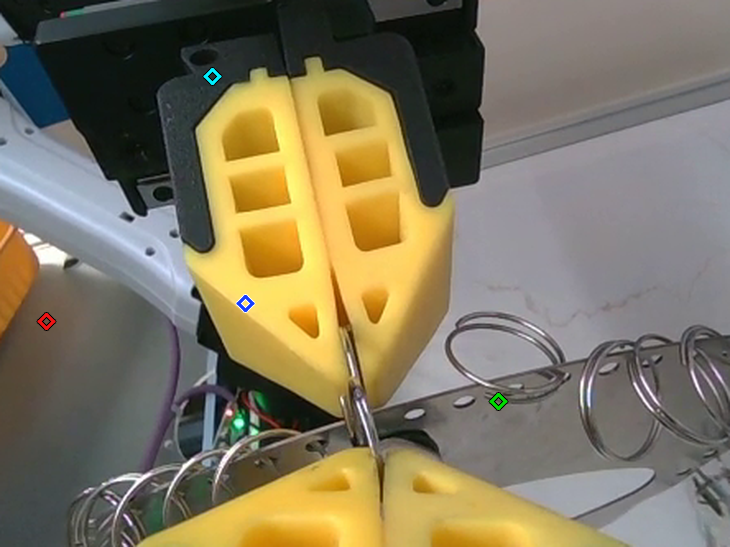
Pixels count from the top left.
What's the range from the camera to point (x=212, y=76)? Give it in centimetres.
12.6
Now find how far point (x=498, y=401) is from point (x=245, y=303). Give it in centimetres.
5.5
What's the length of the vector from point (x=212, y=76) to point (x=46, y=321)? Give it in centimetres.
59.4
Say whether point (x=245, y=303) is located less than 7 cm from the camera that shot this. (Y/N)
N
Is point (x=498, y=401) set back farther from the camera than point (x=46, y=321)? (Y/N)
N
